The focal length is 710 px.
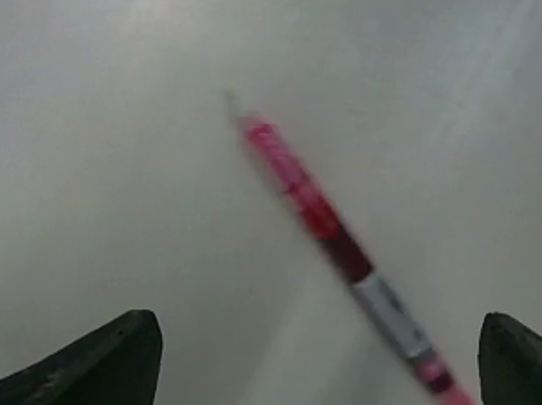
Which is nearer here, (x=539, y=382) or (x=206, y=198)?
(x=539, y=382)

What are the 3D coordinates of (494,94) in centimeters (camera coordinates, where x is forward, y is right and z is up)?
(20.2, 6.5, 3.2)

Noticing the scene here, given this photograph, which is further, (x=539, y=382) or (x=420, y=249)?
(x=420, y=249)

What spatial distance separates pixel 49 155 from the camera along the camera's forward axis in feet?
0.623

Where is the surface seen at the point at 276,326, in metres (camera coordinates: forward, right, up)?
(0.206, 0.002, -0.037)

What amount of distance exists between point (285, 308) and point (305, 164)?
0.139ft

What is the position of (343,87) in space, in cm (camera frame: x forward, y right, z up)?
(19.7, 2.0, 3.2)

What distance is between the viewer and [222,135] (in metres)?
0.195

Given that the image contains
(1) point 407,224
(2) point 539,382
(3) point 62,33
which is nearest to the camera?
(2) point 539,382

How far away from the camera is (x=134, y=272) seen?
198 mm

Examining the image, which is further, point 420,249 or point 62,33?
point 420,249

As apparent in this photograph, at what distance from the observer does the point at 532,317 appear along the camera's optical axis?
216 millimetres

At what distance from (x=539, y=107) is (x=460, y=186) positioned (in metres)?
0.034

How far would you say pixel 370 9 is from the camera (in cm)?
19.4

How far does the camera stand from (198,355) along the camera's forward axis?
0.204 metres

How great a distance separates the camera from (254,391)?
0.208 meters

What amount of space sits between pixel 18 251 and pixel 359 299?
0.095 metres

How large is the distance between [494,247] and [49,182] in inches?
5.08

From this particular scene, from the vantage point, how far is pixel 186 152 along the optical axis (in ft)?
0.637

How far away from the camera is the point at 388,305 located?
20.3 centimetres

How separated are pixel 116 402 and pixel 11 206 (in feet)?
0.283

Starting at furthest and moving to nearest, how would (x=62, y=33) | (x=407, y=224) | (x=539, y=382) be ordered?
1. (x=407, y=224)
2. (x=62, y=33)
3. (x=539, y=382)

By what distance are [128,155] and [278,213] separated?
0.043 m
